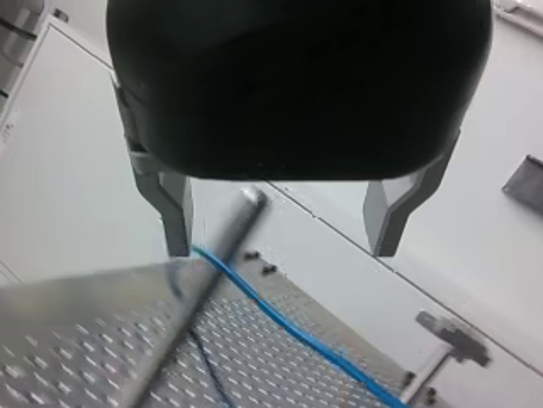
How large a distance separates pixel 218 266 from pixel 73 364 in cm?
14.9

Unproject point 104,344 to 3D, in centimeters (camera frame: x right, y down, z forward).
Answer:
(-10.9, 9.1, 32.9)

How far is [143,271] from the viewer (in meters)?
0.456

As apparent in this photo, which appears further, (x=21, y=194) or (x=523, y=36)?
(x=21, y=194)

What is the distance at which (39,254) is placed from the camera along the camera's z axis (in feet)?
4.647

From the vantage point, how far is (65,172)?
139.5 centimetres

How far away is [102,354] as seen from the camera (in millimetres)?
319

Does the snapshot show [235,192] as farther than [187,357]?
Yes

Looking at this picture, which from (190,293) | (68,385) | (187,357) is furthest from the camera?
(187,357)

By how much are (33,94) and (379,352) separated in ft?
4.065

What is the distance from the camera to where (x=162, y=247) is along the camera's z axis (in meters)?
1.283

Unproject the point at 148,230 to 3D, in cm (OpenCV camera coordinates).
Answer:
(-31.4, 6.7, 129.9)

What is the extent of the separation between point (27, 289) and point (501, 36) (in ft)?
4.081

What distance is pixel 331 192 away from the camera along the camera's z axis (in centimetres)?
139.5

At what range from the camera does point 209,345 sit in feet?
1.337

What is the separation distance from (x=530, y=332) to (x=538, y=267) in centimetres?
15.1

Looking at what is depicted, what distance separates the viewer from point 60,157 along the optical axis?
4.603ft
